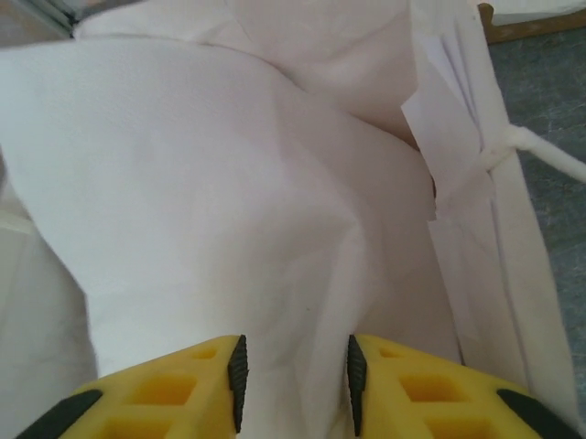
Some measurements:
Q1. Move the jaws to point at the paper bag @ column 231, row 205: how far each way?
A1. Left: 0.8 inches, then up: 1.1 inches.

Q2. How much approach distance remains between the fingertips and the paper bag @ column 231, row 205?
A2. Roughly 1.3 inches.

